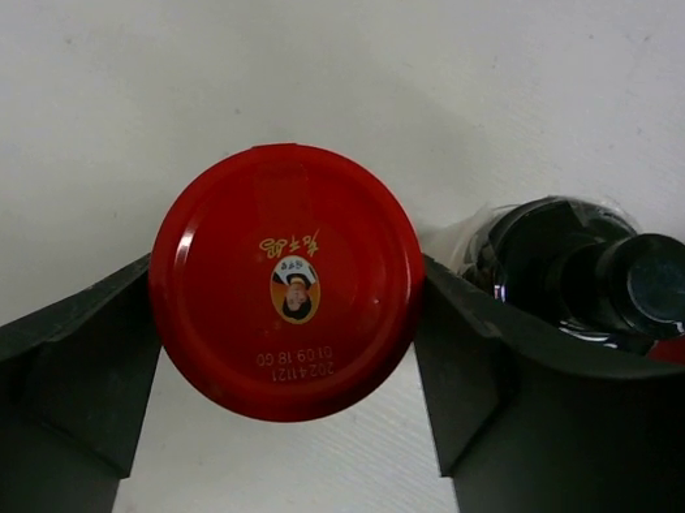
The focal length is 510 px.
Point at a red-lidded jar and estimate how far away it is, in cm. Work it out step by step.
Pixel: (288, 272)
Edges: (265, 418), (305, 146)
Apparent size = √((305 - 265)² + (418 - 146)²) = 275 px
Physical size ≈ 6.5 cm
Depth = focal length · physical size / apparent size = 510 · 6.5 / 275 = 12.1 cm
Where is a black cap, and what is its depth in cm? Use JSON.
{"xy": [655, 281], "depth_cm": 11.5}
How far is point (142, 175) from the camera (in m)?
0.257
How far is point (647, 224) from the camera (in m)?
0.268
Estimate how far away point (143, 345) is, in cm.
12.8
